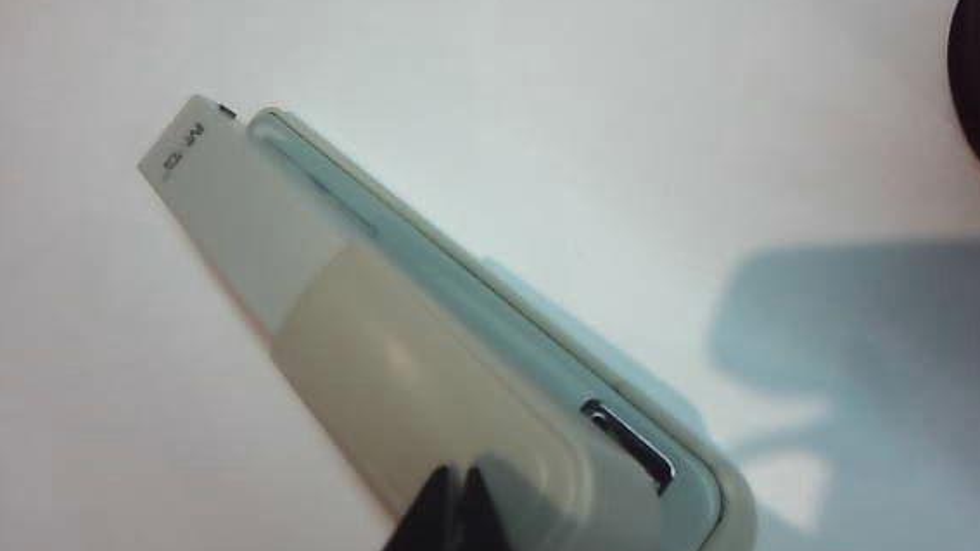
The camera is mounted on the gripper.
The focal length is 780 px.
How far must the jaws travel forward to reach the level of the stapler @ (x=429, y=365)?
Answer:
0.8 in
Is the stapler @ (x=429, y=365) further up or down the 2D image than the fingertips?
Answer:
up
